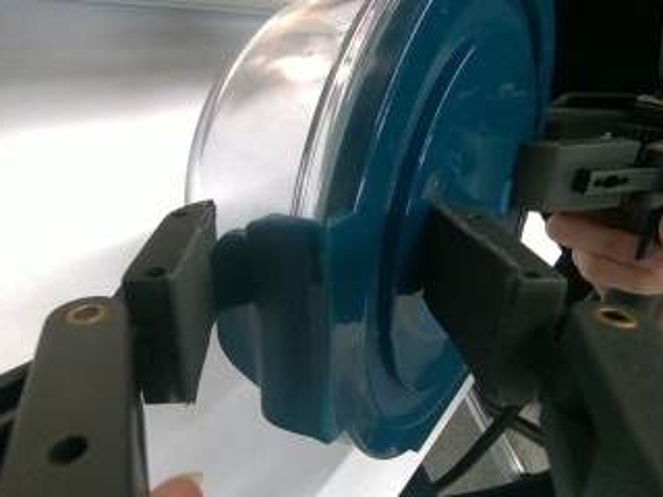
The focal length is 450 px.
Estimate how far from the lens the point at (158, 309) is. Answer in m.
Somewhere near 0.074 m.

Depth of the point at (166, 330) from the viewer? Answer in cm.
7.5 cm, roughly.

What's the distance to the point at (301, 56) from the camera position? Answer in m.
Depth: 0.116 m.

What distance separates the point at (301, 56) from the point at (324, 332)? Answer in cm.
Around 7.1 cm, point to point.

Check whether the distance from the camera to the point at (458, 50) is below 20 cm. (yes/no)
Yes.

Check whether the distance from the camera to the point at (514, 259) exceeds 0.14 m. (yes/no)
No.

